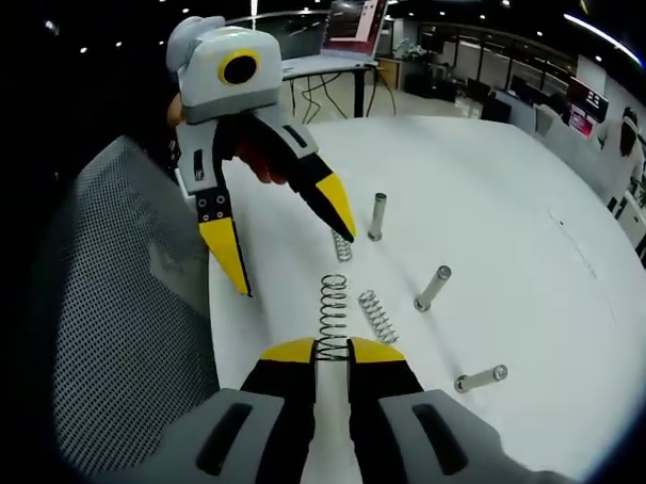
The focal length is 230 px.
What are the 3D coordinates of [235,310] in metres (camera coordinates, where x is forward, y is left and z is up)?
(0.200, 0.085, -0.066)

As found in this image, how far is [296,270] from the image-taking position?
0.228 m

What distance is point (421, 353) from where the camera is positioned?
162mm

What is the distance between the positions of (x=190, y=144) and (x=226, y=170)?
282mm

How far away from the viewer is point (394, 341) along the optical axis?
6.72 inches

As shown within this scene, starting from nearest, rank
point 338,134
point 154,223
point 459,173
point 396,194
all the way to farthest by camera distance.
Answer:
point 154,223 → point 396,194 → point 459,173 → point 338,134

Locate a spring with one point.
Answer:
(335, 306)

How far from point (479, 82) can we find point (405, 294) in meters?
4.883

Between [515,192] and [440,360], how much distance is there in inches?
14.79

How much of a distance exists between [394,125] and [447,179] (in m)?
0.257

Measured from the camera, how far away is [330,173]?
14.9cm

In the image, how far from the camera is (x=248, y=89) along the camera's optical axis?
12.2 cm

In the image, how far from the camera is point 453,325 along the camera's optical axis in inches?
6.86

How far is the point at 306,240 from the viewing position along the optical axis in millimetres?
254

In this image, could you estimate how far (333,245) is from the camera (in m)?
0.247

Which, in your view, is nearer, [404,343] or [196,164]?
[196,164]

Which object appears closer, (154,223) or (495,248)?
(154,223)

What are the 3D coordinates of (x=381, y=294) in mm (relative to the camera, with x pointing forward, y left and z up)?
(204, -55, -49)
